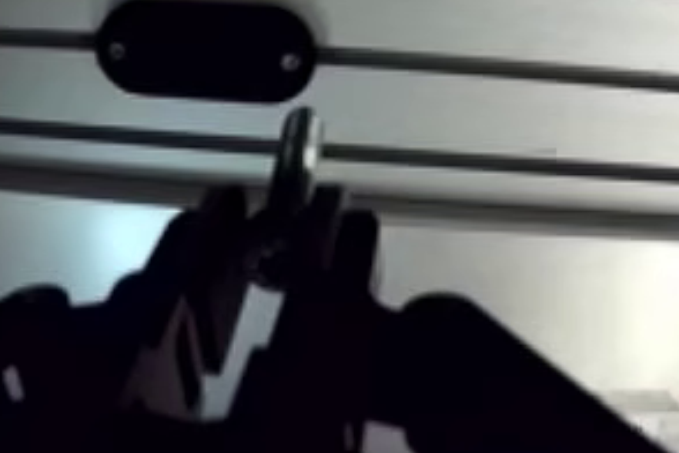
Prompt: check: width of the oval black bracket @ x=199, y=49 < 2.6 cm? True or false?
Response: False

